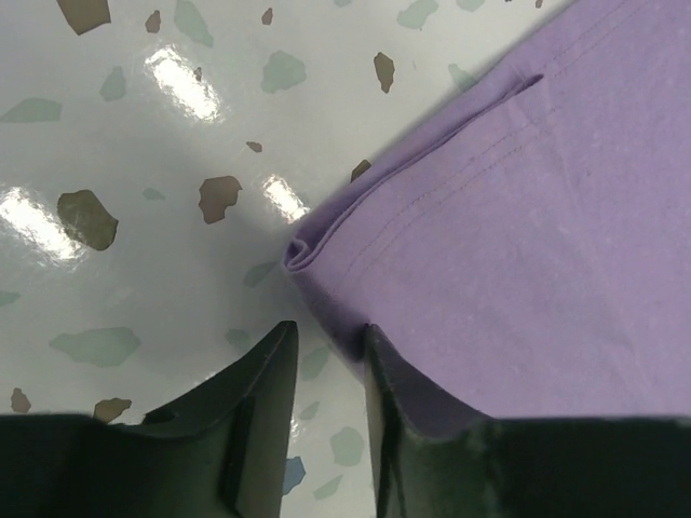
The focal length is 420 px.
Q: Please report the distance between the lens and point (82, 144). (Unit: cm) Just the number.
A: 12.2
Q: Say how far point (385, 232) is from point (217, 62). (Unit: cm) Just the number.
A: 8.0
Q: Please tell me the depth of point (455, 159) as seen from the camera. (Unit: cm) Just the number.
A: 16.2
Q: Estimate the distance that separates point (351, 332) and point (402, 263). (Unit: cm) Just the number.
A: 3.3
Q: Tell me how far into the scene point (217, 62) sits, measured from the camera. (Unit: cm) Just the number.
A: 12.9
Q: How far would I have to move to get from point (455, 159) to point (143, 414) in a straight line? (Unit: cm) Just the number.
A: 14.7
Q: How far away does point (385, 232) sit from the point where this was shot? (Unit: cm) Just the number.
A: 15.9
